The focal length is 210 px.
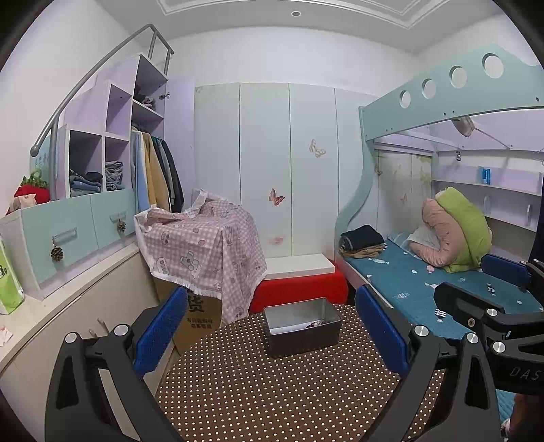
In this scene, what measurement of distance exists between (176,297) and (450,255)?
5.284 ft

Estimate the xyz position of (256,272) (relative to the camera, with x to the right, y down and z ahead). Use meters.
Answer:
(-0.109, 0.304, 1.408)

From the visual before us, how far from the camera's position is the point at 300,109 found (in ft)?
4.969

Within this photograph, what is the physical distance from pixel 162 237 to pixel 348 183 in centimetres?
146.0

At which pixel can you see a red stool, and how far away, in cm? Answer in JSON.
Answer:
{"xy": [299, 285], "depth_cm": 144.1}

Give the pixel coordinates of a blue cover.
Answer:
(442, 282)

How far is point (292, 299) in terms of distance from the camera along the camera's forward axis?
146.3 centimetres

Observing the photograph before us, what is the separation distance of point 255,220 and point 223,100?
1034 millimetres

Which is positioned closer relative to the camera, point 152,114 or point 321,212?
point 152,114

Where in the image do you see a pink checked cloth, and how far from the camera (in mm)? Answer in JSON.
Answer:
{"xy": [203, 245], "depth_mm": 896}

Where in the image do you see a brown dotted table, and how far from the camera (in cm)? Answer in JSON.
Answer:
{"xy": [272, 390], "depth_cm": 27.8}

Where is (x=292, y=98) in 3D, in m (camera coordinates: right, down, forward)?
(0.158, -1.066, 1.487)

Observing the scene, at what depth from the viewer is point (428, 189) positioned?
5.653 feet

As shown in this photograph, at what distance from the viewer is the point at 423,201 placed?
174.3 centimetres

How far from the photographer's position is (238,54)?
4.418ft

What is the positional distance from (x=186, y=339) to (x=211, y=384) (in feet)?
3.128

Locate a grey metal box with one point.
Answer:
[302, 328]

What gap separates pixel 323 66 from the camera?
1428mm

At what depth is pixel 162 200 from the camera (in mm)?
1149

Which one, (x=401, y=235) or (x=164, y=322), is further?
(x=401, y=235)

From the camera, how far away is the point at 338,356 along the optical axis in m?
0.347

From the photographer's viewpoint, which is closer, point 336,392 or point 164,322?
point 164,322
